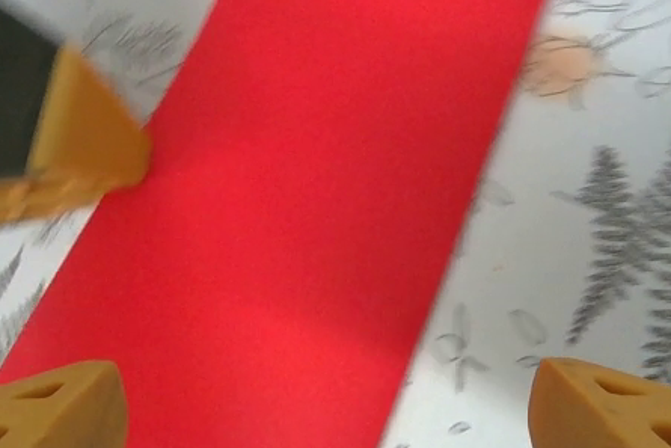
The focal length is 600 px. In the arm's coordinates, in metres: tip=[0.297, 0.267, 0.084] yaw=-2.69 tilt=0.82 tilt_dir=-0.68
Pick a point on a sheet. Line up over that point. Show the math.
Sheet: pixel (338, 160)
Going straight down, the gripper lands at: (439, 368)
Error right in the picture ~ -0.024 m
Error up in the picture ~ 0.058 m
Picture right, in the arm's axes = (cos(yaw), sin(yaw)) = (cos(-2.69), sin(-2.69)) = (-0.900, -0.436)
Picture up, in the arm's axes = (-sin(yaw), cos(yaw)) = (0.436, -0.900)
Move = error right * picture right + error up * picture up = -0.024 * (-0.900, -0.436) + 0.058 * (0.436, -0.900) = (0.047, -0.042) m
Goal = tip + move = (0.297, 0.267) + (0.047, -0.042) = (0.344, 0.225) m
Distance to move = sqrt(0.047**2 + (-0.042)**2) = 0.063 m
Already lined up (within 0.02 m)? 0.063 >= 0.02, so no
